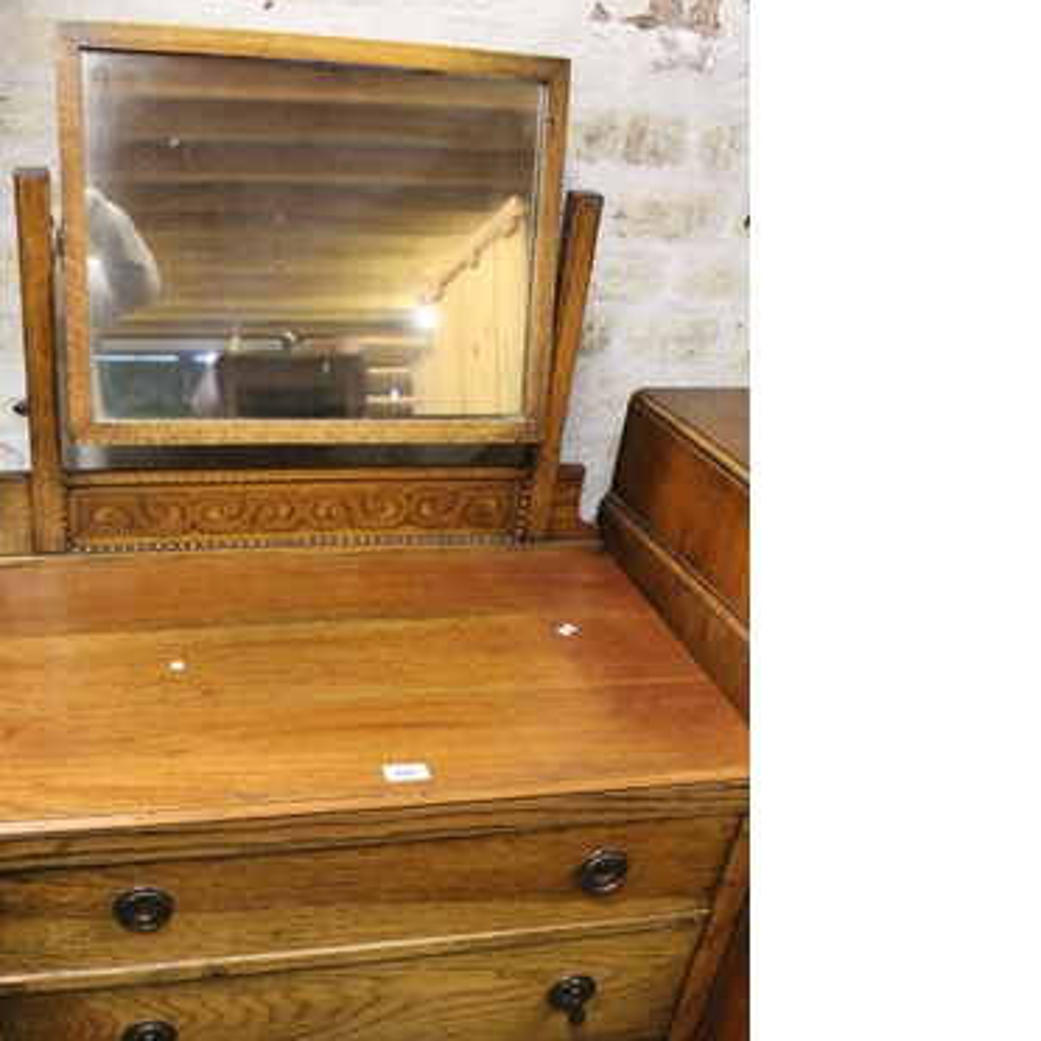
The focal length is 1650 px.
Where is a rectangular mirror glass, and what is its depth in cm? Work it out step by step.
Location: (306, 239)
Edges: (65, 222), (552, 256)
Span in the image = √((552 − 65)² + (256 − 222)²) = 488 px
Physical span ≈ 55.2 cm
Distance = focal length × physical span / span in the image = 1650 × 55.2 / 488 = 186.6 cm
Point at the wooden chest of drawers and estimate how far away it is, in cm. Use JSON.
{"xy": [323, 894], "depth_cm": 172.8}
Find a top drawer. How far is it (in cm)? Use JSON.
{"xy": [342, 899], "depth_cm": 174.0}
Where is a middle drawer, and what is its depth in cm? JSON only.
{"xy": [348, 1020], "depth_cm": 183.5}
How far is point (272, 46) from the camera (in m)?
1.779
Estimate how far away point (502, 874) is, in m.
1.768
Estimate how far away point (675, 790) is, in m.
1.740
